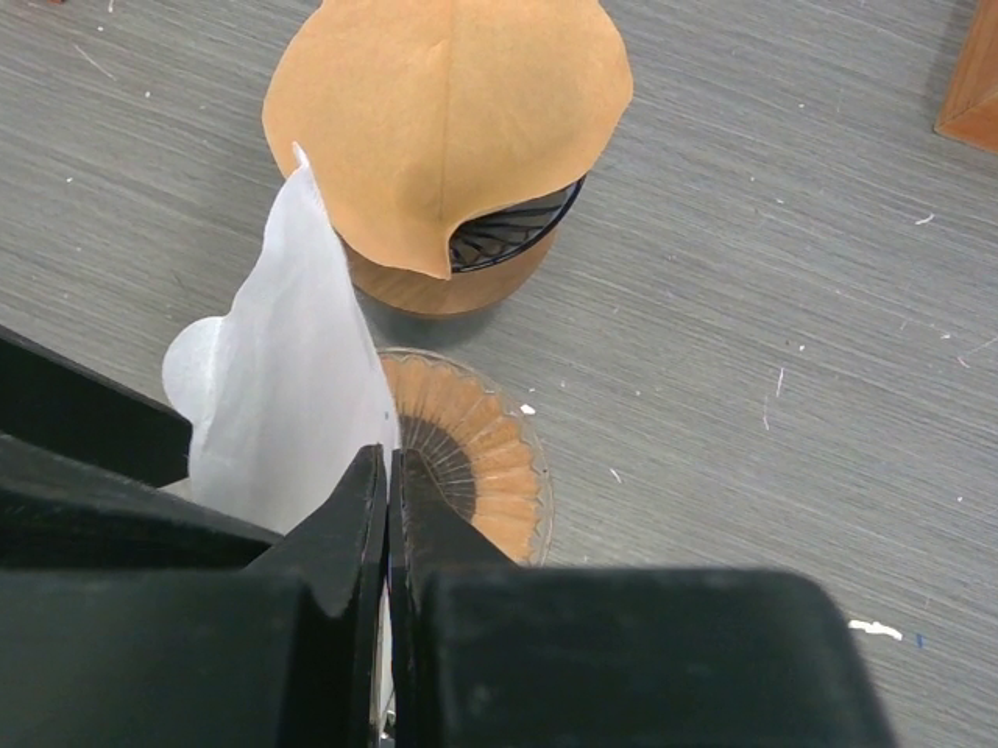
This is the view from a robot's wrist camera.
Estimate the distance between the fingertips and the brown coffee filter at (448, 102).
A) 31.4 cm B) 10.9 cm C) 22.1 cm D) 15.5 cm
B
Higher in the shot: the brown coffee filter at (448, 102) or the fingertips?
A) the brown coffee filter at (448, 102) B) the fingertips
A
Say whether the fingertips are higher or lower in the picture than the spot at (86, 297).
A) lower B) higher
A
